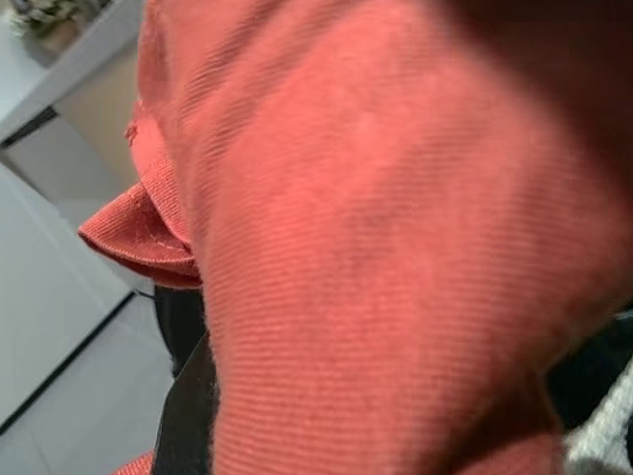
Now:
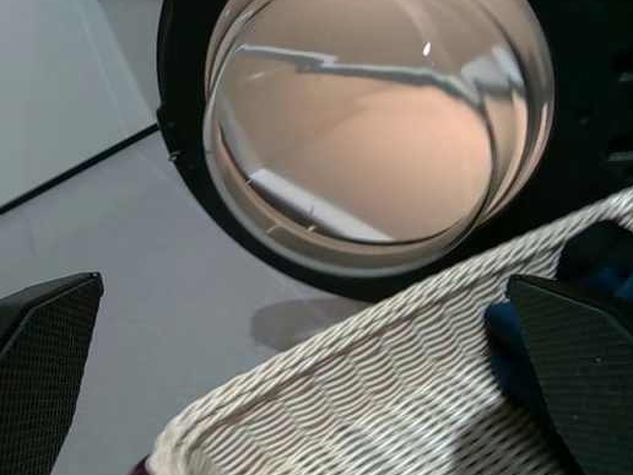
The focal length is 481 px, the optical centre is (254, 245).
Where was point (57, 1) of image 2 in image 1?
[10, 215]
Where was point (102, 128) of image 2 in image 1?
[82, 313]
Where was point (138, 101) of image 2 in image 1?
[110, 277]
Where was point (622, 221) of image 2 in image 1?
out of view
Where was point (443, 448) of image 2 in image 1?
out of view
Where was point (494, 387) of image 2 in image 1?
out of view
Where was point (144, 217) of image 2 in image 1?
[152, 398]
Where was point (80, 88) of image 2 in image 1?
[51, 285]
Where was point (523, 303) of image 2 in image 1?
on the gripper
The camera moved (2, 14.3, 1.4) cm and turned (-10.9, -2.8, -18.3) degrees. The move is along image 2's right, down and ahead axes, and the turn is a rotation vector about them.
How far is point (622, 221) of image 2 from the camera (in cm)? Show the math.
Match in image 1: out of view, so can't triangulate
Depth by eye ≈ 34.2 cm
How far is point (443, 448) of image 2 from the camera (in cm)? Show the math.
Match in image 1: out of view, so can't triangulate
Depth by eye ≈ 27.3 cm
